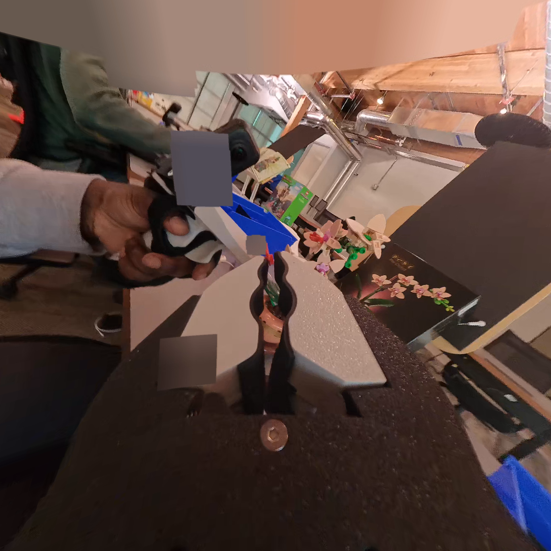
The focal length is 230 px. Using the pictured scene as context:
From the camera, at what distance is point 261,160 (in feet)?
4.24

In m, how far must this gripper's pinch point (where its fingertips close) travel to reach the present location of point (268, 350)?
0.24

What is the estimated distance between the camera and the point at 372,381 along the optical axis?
6.4cm

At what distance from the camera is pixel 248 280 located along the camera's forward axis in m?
0.10

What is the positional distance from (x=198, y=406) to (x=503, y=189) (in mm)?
712

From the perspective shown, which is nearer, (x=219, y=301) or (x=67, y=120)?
(x=219, y=301)

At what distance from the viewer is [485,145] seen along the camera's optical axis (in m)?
1.57

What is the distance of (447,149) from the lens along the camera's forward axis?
450.0cm

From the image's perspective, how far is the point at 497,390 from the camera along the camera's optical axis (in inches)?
51.91

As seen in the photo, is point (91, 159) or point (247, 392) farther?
point (91, 159)

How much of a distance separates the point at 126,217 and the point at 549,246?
0.66 m

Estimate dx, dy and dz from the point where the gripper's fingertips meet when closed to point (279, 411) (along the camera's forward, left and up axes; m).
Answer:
(0.134, -0.006, -0.175)

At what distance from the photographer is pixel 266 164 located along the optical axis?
4.145 ft

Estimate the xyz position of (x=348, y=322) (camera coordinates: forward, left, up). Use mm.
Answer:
(82, -26, -17)

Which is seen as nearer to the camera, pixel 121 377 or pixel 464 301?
pixel 121 377

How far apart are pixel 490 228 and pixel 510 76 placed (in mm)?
3609

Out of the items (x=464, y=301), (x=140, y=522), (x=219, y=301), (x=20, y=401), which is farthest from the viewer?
(x=464, y=301)

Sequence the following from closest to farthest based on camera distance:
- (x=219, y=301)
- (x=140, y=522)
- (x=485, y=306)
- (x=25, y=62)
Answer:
1. (x=140, y=522)
2. (x=219, y=301)
3. (x=485, y=306)
4. (x=25, y=62)

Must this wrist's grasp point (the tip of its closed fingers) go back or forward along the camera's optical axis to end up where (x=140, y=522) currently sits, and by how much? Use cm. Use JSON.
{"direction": "back", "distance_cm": 10.5}

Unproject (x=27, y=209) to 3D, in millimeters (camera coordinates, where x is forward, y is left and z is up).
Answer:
(204, 219, 58)

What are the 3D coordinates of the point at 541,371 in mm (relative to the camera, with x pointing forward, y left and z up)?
(1831, -2103, -758)

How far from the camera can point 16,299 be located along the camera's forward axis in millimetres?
918

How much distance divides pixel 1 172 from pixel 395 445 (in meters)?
0.33

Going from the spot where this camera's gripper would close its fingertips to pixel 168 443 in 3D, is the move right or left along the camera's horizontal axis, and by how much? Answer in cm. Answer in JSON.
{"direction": "left", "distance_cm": 2.1}

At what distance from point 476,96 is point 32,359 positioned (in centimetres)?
519.7

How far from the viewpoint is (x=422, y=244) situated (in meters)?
0.55

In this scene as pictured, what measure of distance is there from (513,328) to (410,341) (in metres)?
6.49
